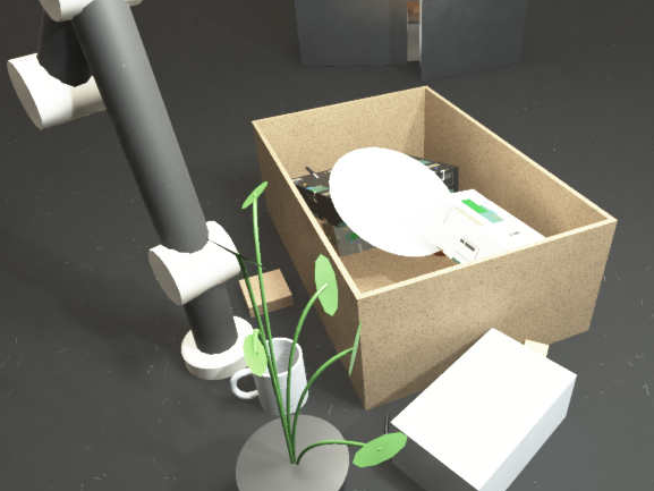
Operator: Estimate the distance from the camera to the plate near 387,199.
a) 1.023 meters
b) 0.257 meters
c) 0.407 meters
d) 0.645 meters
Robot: a
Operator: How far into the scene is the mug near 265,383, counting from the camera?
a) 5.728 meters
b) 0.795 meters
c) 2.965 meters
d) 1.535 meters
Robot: b
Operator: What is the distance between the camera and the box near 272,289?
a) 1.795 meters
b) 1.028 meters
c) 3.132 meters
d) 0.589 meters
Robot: b
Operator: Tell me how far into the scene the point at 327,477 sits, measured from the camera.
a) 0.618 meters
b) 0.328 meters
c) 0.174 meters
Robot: a
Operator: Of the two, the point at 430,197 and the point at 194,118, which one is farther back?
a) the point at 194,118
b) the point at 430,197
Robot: a
